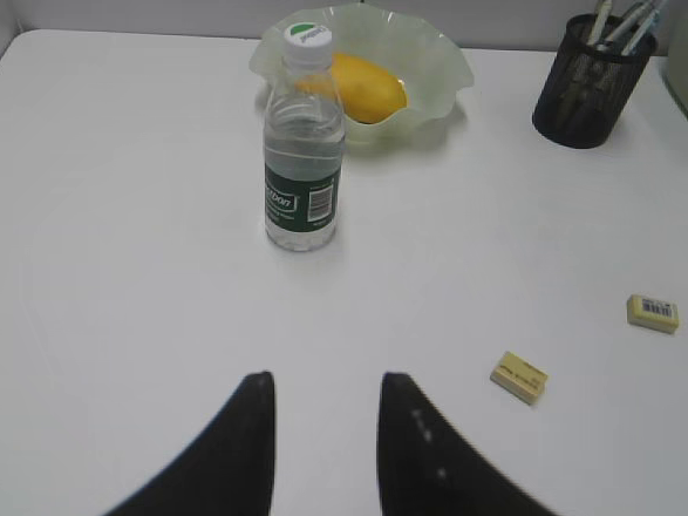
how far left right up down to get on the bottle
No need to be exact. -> left by 11 millimeters, up by 3 millimeters
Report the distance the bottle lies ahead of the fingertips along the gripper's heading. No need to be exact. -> 296 millimeters
